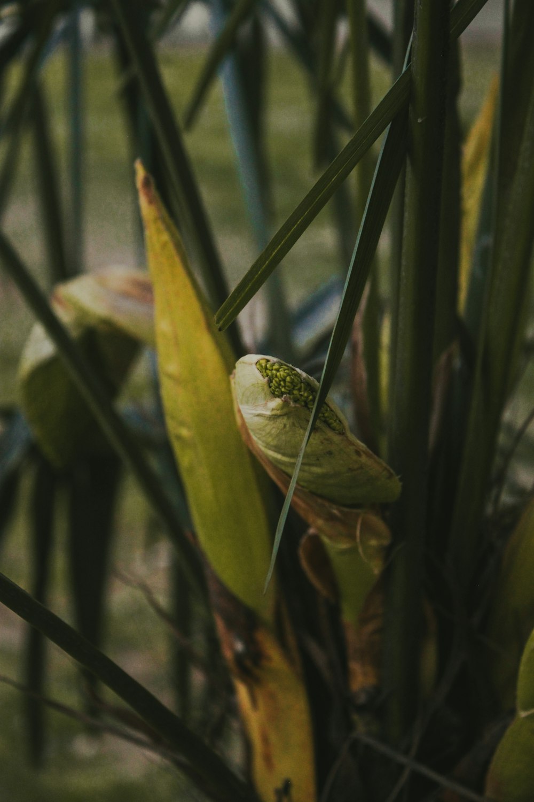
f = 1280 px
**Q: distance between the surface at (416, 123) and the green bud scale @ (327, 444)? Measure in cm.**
about 18.0 centimetres

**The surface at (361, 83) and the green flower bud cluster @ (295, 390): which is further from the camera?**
the surface at (361, 83)

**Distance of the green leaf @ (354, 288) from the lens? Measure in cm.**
about 67.7 centimetres

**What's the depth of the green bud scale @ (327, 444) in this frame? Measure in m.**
about 0.708 metres

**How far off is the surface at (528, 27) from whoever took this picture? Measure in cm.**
about 81.5 centimetres

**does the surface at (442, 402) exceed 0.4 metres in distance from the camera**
yes

